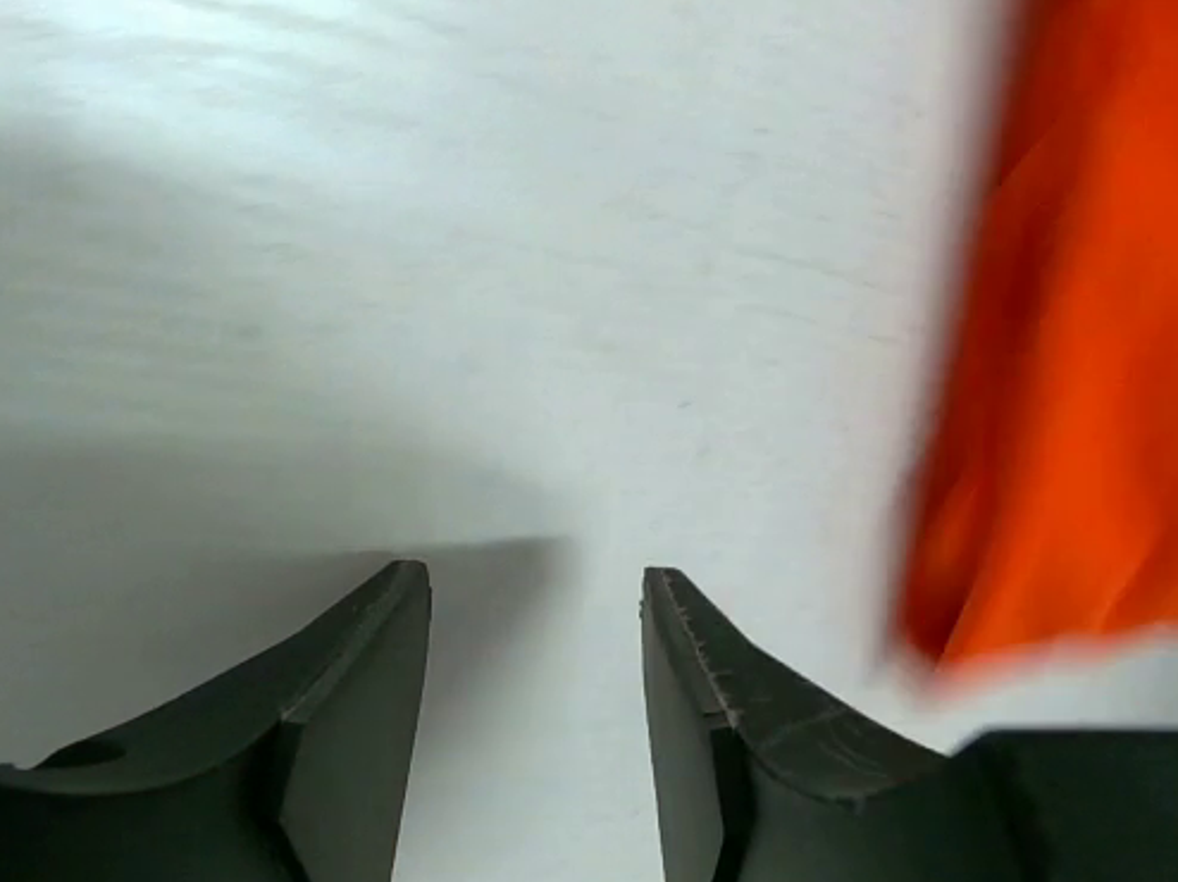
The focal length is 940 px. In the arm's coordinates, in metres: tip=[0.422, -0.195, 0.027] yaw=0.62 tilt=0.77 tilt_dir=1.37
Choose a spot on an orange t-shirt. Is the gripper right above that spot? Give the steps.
Orange t-shirt: at (1155, 306)
Going straight down, the gripper lands at: (487, 555)
Gap right in the image ≈ 0.159 m
Gap up in the image ≈ 0.029 m
Image right, in the arm's axes = (cos(yaw), sin(yaw)) = (cos(0.62), sin(0.62)) = (0.814, 0.581)
Image up, in the arm's axes = (-sin(yaw), cos(yaw)) = (-0.581, 0.814)
Move = gap right · image right + gap up · image up = 0.159 · (0.814, 0.581) + 0.029 · (-0.581, 0.814) = (0.113, 0.116) m
Target = tip + move = (0.422, -0.195) + (0.113, 0.116) = (0.535, -0.079) m
Length of the move = √(0.113² + 0.116²) = 0.162 m
Lined up (within 0.02 m)? 0.162 ≥ 0.02, so no
